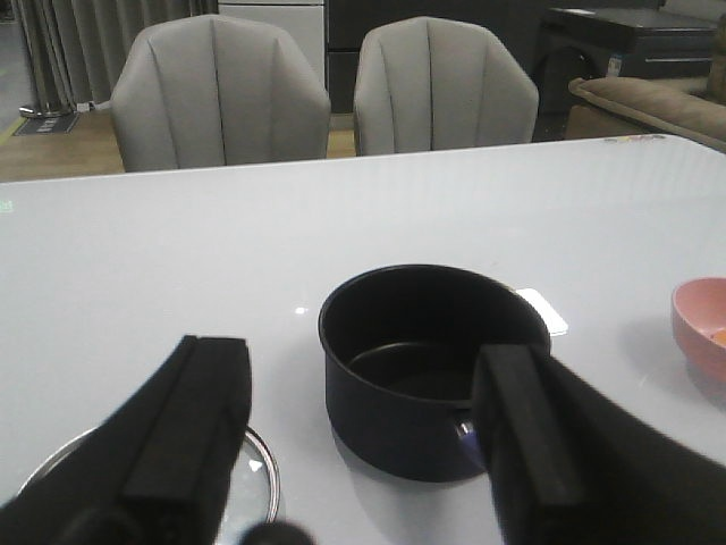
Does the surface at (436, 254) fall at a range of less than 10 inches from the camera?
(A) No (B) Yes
A
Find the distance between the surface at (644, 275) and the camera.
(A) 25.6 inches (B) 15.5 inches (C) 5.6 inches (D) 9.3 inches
A
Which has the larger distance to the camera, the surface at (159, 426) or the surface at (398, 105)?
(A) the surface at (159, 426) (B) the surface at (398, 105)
B
